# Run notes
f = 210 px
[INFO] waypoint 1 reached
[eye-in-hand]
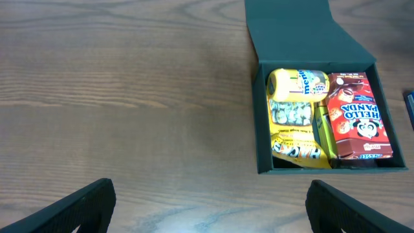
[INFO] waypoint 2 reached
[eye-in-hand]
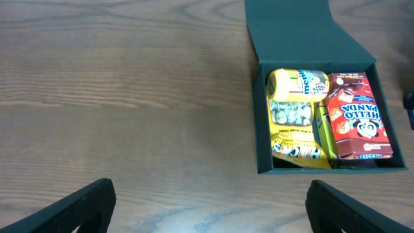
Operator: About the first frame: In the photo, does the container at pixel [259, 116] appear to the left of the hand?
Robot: no
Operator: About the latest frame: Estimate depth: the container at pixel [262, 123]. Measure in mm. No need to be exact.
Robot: 355 mm
